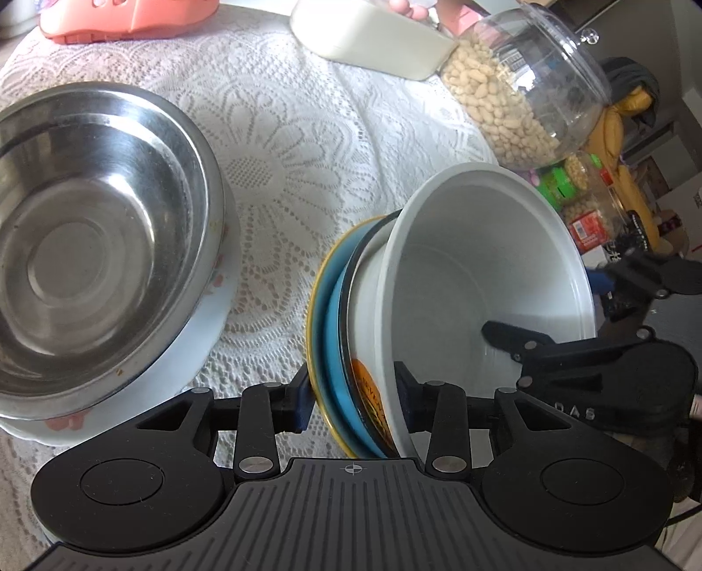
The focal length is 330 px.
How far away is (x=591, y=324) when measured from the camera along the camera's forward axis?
0.136m

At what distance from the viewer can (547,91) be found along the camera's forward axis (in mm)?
354

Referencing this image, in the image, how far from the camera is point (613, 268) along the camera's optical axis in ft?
0.523

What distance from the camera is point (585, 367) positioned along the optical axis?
0.120 meters

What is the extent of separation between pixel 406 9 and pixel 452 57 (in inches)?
5.75

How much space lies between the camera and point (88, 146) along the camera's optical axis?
0.124m

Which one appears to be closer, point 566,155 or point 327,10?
point 327,10

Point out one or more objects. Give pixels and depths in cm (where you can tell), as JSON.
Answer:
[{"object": "black-rimmed dish", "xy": [366, 386]}, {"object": "white lace tablecloth", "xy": [307, 144]}, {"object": "white floral plate", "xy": [193, 342], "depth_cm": 12.2}]

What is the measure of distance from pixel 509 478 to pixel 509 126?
475mm

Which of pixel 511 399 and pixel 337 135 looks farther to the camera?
pixel 337 135

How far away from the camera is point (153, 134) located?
0.135 meters

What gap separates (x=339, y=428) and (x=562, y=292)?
0.432 feet

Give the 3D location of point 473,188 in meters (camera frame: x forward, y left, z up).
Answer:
(0.131, -0.052, 0.044)

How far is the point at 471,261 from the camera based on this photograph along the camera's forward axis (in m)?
0.172

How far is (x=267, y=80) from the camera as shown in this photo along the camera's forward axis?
0.888 ft

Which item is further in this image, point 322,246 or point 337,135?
point 337,135

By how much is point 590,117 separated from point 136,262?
1.974 feet

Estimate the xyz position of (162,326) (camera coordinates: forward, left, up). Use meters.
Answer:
(0.104, 0.069, -0.013)
